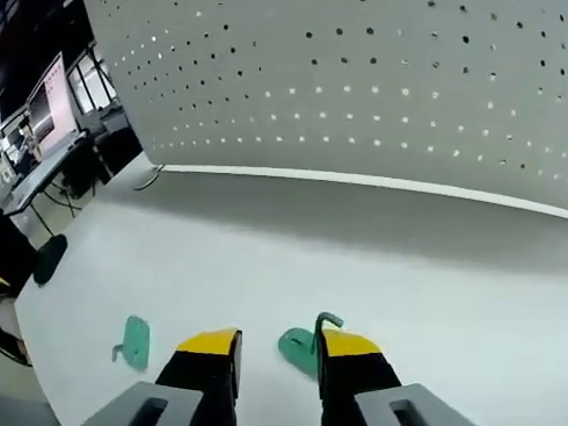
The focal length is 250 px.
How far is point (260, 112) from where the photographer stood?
23.8 cm

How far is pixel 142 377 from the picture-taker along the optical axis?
0.14 meters

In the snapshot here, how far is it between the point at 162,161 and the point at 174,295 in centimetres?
26.1

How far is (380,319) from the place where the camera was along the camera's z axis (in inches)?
5.69

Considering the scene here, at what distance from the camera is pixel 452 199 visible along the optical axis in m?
0.20

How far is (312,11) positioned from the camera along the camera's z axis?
14.5 centimetres

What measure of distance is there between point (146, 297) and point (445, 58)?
328mm

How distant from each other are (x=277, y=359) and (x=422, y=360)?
9.4 cm

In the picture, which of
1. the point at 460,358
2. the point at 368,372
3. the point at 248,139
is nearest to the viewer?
the point at 368,372

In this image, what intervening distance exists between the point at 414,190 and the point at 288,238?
137 millimetres

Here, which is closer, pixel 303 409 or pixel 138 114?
pixel 303 409

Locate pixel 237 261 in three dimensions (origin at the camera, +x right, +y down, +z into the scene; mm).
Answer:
(-41, 42, 208)

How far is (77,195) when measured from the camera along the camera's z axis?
100.59 inches

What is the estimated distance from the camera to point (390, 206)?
219 millimetres

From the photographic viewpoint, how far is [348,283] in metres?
0.17

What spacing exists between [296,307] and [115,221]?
30.5cm

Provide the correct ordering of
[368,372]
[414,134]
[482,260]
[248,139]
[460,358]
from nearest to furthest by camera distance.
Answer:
1. [368,372]
2. [460,358]
3. [482,260]
4. [414,134]
5. [248,139]

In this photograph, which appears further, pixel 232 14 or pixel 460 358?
pixel 232 14

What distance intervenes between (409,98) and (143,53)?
30.6cm

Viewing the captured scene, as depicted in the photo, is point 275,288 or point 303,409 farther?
point 275,288

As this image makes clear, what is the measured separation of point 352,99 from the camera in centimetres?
19.1

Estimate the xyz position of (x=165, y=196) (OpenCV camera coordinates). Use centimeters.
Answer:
(-16.8, -2.3, 31.8)

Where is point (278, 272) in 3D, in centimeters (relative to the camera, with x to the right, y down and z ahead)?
(-0.4, 4.7, 19.2)
